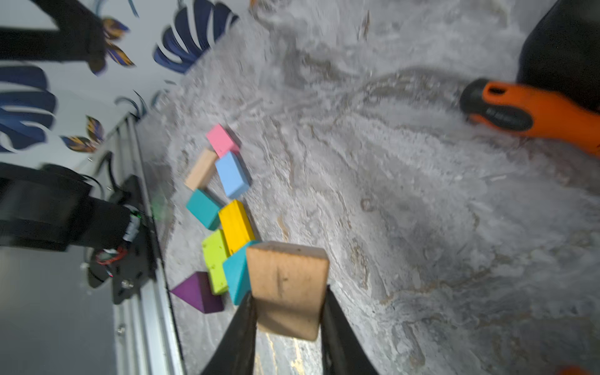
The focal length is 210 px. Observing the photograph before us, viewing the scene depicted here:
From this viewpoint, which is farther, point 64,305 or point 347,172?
point 64,305

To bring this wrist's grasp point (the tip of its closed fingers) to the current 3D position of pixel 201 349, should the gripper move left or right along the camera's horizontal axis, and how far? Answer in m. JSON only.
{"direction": "left", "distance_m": 0.093}

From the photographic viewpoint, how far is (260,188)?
259mm

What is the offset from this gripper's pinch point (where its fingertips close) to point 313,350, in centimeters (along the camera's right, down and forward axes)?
(1.9, 8.1, 8.2)

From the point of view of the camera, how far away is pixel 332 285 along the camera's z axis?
0.19 m

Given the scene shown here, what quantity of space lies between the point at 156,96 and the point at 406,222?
56.8cm

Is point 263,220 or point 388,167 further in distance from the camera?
point 263,220

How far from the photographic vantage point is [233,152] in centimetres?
28.9

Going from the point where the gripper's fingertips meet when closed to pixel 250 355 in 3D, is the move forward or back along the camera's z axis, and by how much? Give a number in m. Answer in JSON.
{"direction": "back", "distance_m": 0.029}

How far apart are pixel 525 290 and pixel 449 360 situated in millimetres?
67

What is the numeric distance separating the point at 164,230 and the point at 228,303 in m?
0.15

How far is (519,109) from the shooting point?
6.16 inches

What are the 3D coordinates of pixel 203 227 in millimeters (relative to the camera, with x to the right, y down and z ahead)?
(-115, 54, 276)

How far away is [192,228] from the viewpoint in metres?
0.28

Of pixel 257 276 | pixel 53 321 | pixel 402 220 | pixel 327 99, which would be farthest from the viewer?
pixel 53 321

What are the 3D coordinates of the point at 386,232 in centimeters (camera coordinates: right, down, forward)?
(8.5, 4.1, 18.7)

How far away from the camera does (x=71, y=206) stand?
24.2 cm

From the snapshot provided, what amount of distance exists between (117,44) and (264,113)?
374 mm

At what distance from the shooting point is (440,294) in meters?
0.16

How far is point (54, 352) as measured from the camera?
0.30 m

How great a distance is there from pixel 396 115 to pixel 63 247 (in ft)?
1.33

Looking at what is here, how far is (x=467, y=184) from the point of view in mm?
176

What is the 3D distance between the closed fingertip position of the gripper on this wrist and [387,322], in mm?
114

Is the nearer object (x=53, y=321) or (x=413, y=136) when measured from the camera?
(x=413, y=136)

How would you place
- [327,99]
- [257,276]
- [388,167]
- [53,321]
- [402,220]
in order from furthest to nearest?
[53,321]
[327,99]
[388,167]
[402,220]
[257,276]

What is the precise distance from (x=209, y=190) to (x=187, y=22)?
15.06 inches

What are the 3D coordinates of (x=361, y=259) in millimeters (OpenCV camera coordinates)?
(63, 63, 187)
